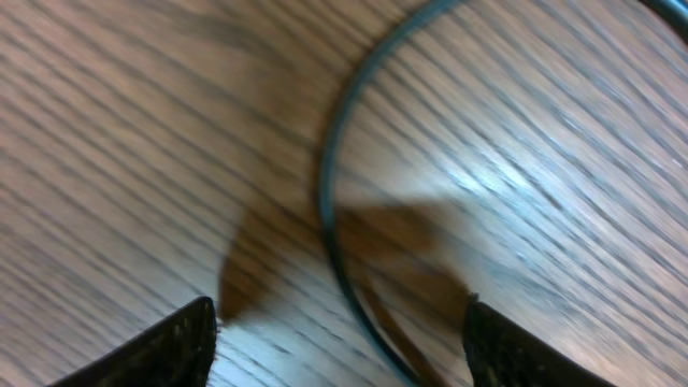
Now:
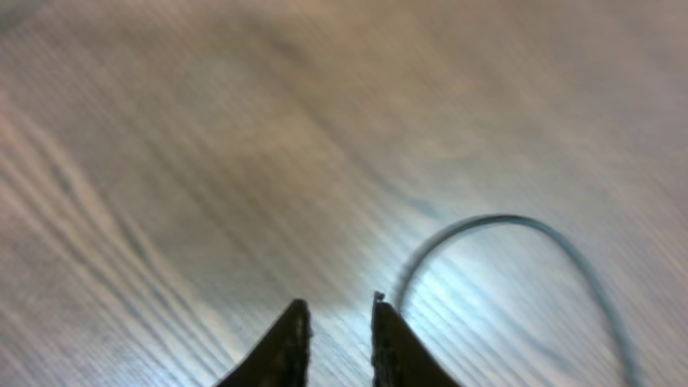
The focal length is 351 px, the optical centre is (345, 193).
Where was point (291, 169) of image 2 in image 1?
out of view
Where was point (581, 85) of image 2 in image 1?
out of view
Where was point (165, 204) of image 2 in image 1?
out of view
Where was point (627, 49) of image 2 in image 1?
out of view
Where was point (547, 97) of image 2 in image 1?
out of view
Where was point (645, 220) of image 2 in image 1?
out of view
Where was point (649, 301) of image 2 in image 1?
out of view
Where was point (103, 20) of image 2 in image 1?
out of view
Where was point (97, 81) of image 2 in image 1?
out of view
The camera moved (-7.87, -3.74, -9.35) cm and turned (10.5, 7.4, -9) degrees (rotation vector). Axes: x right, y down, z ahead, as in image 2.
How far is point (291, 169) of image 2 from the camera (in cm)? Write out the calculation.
Match in image 1: out of view, so can't triangulate
Depth by eye ~ 18.1 cm
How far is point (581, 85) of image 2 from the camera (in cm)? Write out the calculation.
Match in image 1: out of view, so can't triangulate
Depth by eye ~ 19.3 cm
